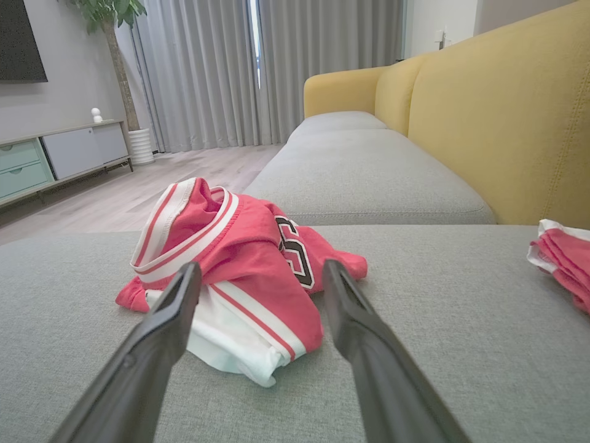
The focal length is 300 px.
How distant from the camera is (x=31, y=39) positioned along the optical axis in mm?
2123

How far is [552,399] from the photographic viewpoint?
0.637ft

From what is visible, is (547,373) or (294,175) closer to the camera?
(547,373)

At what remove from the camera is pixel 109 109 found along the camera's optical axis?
3.04 meters

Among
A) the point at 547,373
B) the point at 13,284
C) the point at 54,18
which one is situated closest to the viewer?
the point at 547,373

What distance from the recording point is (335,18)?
3252 millimetres

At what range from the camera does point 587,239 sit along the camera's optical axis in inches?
12.07

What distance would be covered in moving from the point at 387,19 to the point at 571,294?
363.8 centimetres

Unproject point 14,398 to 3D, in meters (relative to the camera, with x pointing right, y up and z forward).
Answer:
(-0.217, -0.137, 0.194)

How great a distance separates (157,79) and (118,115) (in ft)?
2.43

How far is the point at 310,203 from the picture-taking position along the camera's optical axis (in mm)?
659

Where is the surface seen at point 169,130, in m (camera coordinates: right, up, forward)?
(-1.607, 1.164, 3.802)

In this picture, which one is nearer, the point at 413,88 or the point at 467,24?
the point at 413,88

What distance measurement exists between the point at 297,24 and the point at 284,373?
3754 millimetres

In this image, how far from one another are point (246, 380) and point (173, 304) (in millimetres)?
155

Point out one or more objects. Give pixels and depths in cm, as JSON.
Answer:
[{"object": "garment", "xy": [238, 270], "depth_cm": 22.0}]

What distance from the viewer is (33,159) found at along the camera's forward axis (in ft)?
6.14

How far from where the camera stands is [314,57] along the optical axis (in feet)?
11.13
